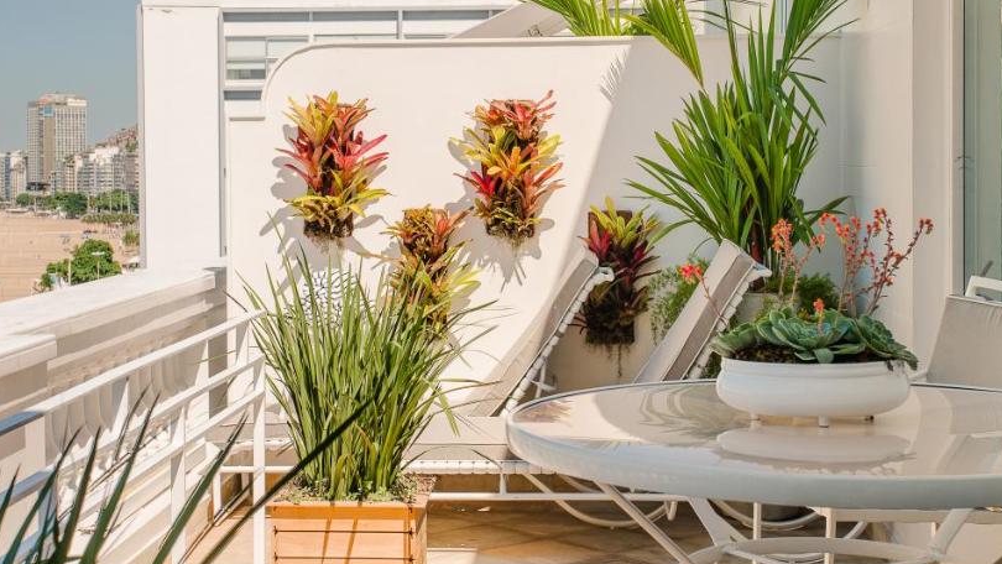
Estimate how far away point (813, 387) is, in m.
2.223
